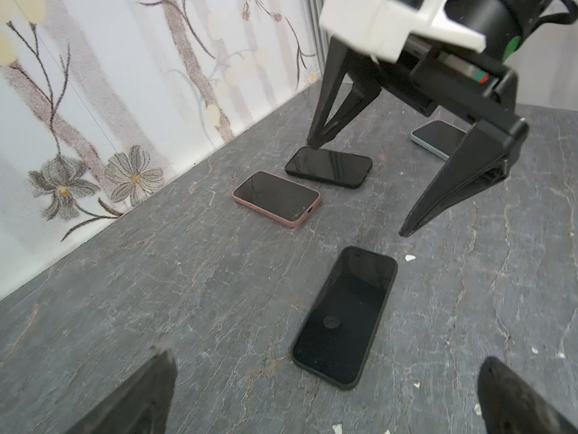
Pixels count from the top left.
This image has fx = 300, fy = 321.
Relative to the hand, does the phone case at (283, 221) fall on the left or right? left
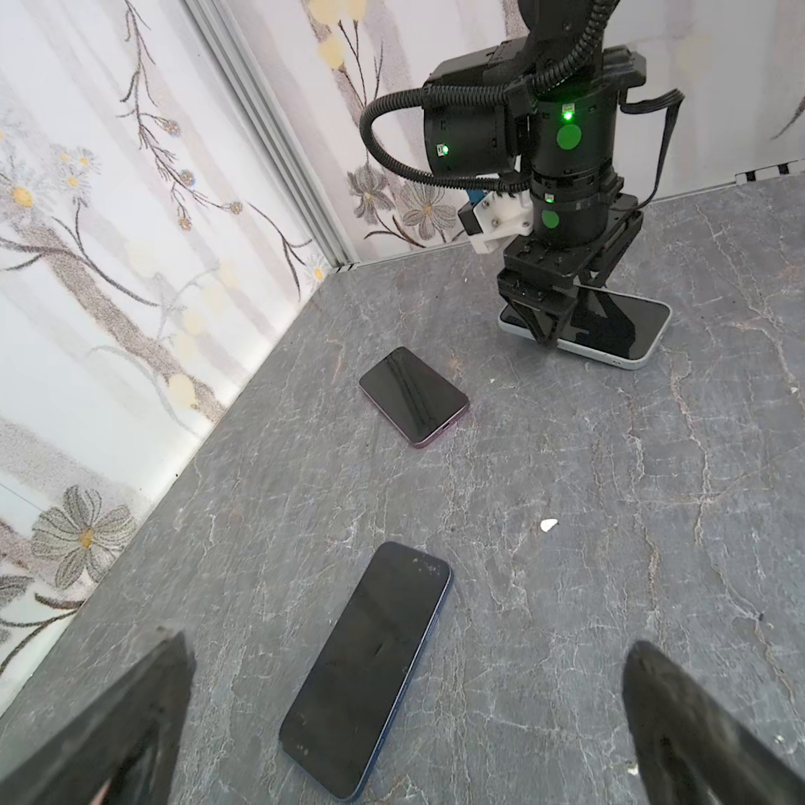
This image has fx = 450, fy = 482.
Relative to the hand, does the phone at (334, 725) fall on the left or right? left
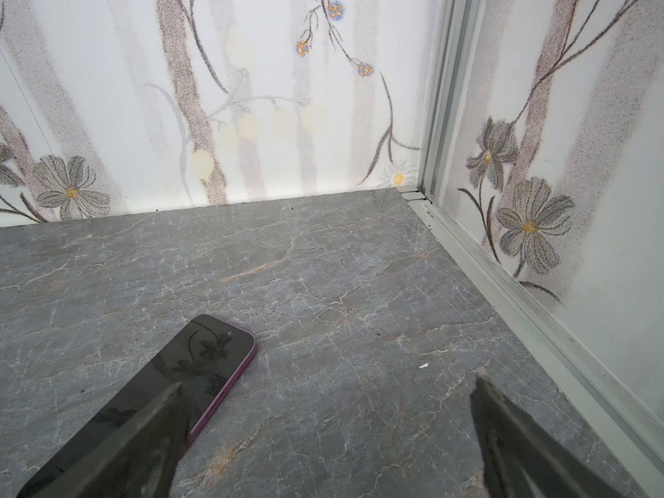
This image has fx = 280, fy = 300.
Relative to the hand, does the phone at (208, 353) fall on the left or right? left
